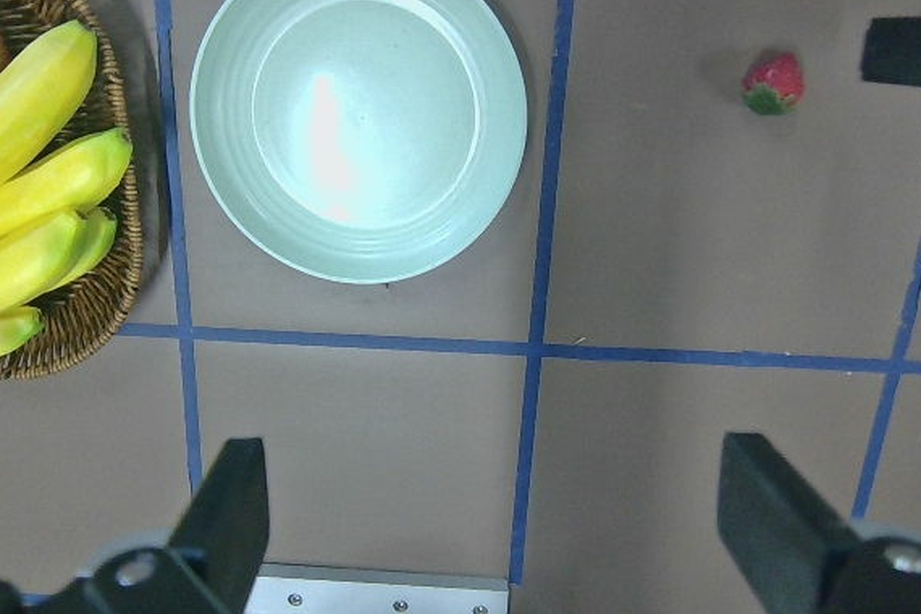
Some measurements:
Does the plate @ x=357, y=105 lie closer than 10in to the tips of the claw? Answer yes or no.
No.
Would a move to the left bring the gripper in line with the strawberry @ x=771, y=86? Answer yes or no.
No.
Vertically, in the tool's frame, how far is it from the tool tip's line to the strawberry @ x=771, y=86, in inches? Leave out the unit. Use signs: + is up.
3.2
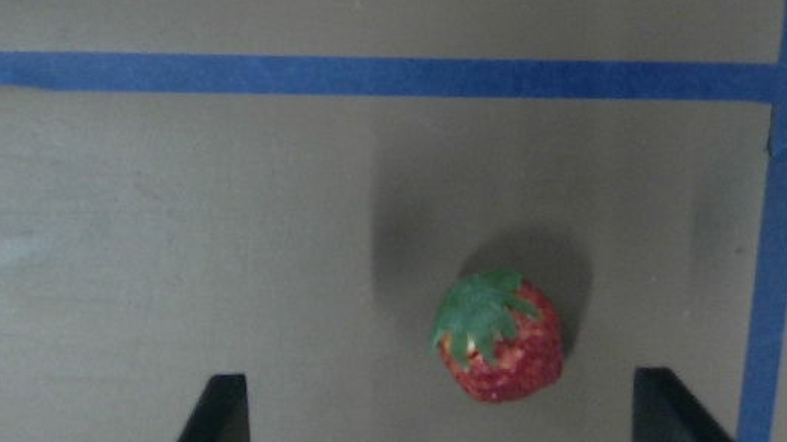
Does the strawberry @ x=497, y=327 lie closer than 0.34in to the tips of the claw? Answer yes or no.
No.
